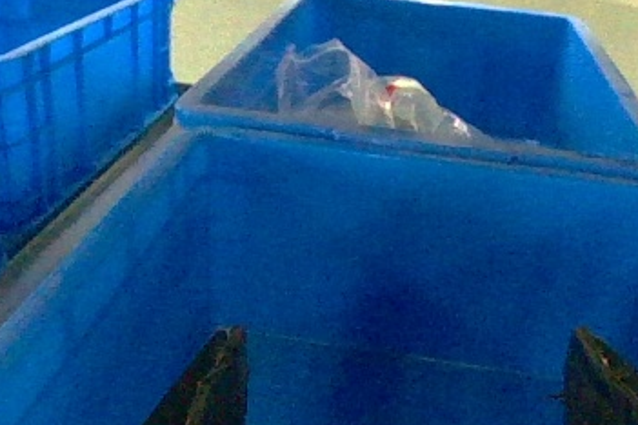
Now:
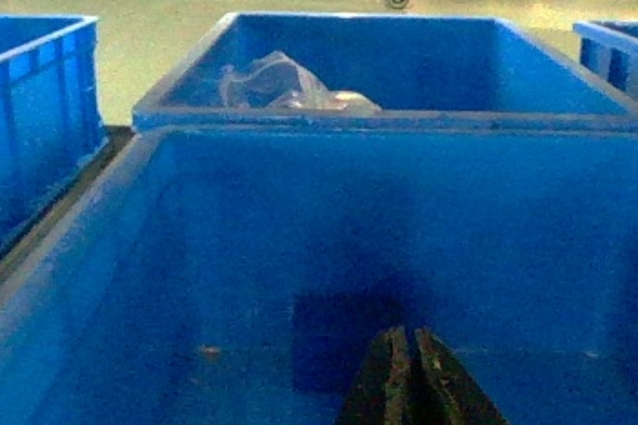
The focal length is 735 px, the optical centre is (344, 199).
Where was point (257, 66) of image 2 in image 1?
[315, 50]
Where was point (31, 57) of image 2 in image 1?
[106, 22]
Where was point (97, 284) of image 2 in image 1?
[106, 289]
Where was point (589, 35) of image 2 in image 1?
out of view
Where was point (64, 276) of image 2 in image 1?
[71, 289]
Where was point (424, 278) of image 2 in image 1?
[430, 294]
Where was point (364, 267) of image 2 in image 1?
[374, 277]
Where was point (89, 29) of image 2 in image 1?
out of view
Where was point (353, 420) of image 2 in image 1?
on the gripper
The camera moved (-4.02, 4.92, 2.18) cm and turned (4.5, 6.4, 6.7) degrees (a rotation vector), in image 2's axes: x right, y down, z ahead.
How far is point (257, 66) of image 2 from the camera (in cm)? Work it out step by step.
Match in image 1: (315, 50)
Lens distortion: small
Corrected for the turn = (315, 50) rotated by (-4.5, -6.4, -6.7) degrees = (219, 117)
Shift in y = 117 - 66 = 51 px
Pixels from centre = 117 - 199 = -82 px
Depth = (focal length * move down - pixels from centre * move ahead) / shift = (735 * 4.92 - (-82) * 2.18) / 51 = (3616.2 - (-178.76)) / 51 = 3794.96 / 51 = 74.4 cm
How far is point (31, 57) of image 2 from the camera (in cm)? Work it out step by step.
Match in image 1: (106, 22)
Lens distortion: small
Corrected for the turn = (106, 22) rotated by (-4.5, -6.4, -6.7) degrees = (-1, 110)
Shift in y = 110 - 57 = 53 px
Pixels from centre = 110 - 199 = -89 px
Depth = (focal length * move down - pixels from centre * move ahead) / shift = (735 * 4.92 - (-89) * 2.18) / 53 = (3616.2 - (-194.02)) / 53 = 3810.22 / 53 = 71.9 cm
